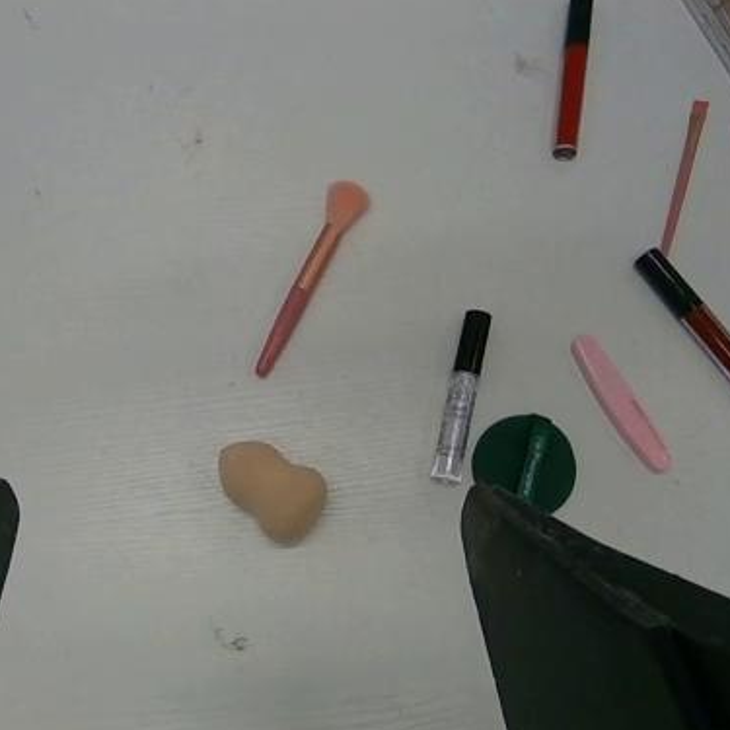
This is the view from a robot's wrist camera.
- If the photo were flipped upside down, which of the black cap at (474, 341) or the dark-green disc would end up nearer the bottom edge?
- The black cap
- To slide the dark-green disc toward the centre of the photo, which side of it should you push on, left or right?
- Right
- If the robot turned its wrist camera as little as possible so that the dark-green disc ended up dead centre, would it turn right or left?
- Right
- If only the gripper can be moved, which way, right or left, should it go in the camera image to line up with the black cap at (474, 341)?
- Right
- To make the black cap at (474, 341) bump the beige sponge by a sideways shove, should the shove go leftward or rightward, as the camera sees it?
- Leftward
